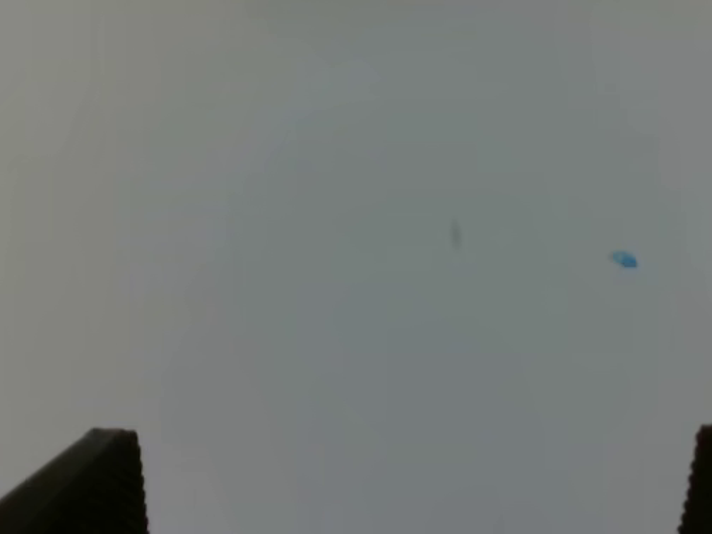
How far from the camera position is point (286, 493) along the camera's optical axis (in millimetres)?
344

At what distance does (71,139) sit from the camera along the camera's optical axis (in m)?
0.392

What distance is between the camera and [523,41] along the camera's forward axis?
0.385 metres

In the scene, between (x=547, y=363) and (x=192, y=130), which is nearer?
(x=547, y=363)

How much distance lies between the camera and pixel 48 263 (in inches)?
14.87

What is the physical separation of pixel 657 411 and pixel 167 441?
19.7 centimetres

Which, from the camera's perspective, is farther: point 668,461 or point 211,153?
point 211,153

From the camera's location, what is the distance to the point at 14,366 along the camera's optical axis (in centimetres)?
36.7

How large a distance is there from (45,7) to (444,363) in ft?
0.819

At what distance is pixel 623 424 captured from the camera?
0.338 m

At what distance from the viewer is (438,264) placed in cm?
36.3

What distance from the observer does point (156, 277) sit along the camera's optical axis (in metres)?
0.372

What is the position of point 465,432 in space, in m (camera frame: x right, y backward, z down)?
(0.044, -0.344, 0.066)

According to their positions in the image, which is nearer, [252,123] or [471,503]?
[471,503]

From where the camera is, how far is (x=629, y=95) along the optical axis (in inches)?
14.71

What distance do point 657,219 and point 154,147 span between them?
0.728 ft

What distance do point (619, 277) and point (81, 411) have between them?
0.228m

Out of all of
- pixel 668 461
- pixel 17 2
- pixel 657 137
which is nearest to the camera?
pixel 668 461

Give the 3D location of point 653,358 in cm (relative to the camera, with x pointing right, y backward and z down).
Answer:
(12.0, -34.4, 3.7)

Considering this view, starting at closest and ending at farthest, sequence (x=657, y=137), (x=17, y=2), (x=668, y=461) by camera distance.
(x=668, y=461)
(x=657, y=137)
(x=17, y=2)

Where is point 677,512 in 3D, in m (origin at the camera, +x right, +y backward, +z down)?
(0.123, -0.328, 0.094)

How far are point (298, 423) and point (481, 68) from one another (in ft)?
0.576
